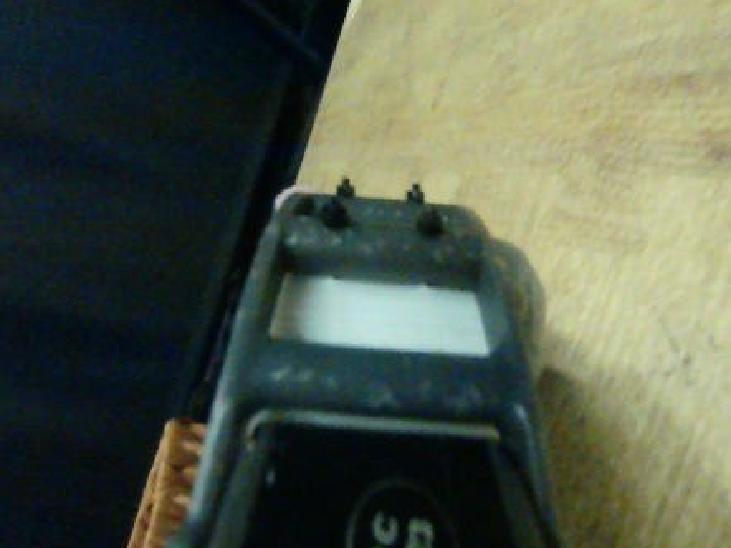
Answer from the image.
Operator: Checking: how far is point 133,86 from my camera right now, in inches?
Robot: 20.8 inches.
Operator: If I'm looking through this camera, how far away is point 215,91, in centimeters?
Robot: 56.6 centimeters.
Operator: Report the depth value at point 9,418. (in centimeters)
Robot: 49.9 centimeters.
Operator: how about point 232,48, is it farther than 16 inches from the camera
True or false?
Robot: True.
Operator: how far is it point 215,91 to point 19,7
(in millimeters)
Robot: 223 millimeters.
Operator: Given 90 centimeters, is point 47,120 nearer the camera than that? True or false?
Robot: True.
